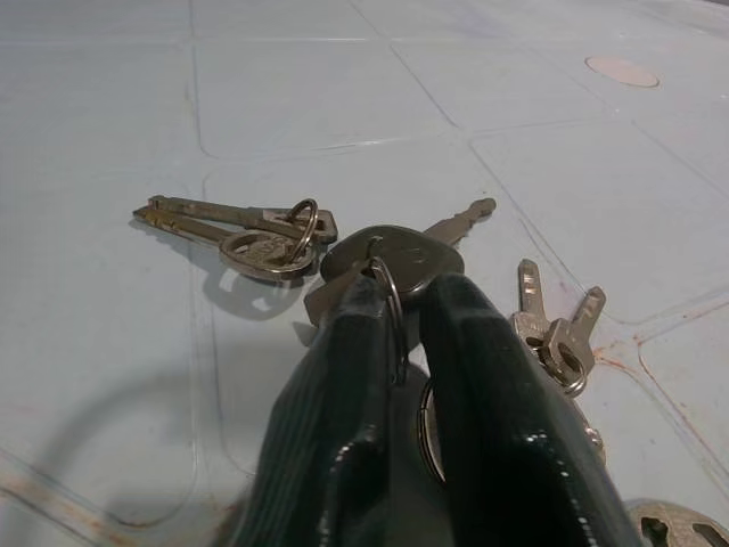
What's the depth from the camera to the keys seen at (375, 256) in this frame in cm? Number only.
12.7
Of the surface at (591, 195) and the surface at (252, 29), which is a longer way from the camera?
surface at (252, 29)
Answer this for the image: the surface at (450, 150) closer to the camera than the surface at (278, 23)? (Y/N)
Y
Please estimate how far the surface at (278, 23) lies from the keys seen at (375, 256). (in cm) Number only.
20.9
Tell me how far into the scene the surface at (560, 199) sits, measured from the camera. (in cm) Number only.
17.9
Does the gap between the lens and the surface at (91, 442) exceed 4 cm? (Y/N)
Y
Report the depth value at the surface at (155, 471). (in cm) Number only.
9.1
